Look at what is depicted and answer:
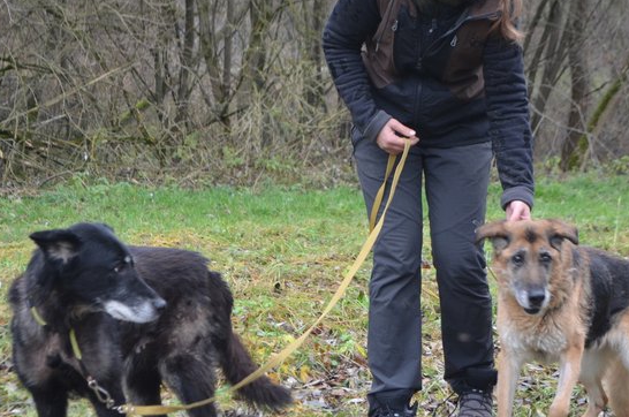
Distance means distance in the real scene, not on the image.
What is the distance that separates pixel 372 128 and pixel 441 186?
469 mm

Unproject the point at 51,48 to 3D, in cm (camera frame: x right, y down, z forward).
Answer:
(-394, -240, 1593)

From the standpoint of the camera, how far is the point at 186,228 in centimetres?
1106

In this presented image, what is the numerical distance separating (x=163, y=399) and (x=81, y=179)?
957 cm

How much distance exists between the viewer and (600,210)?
1322 cm

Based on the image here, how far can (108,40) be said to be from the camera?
641 inches

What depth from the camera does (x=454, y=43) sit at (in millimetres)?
4835

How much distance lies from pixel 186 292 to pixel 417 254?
3.88ft

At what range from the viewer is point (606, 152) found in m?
19.5

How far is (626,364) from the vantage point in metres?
5.52

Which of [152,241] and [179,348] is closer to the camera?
[179,348]

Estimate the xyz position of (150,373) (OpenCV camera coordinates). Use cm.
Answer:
(-74, 75, 480)

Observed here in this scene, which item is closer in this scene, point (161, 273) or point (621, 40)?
point (161, 273)

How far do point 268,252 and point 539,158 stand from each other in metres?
11.7

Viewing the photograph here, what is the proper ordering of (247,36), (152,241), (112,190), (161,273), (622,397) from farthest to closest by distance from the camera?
(247,36), (112,190), (152,241), (622,397), (161,273)

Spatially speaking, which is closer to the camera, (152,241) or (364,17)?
(364,17)

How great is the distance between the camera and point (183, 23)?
17669 millimetres

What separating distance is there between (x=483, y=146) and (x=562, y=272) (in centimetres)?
74

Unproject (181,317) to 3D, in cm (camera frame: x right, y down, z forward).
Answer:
(-59, 48, 471)

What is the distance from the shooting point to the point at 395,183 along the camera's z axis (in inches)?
200

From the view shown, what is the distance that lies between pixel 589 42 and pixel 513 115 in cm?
1561

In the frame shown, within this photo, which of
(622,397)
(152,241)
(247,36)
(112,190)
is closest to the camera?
(622,397)

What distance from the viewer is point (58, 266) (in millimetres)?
4312
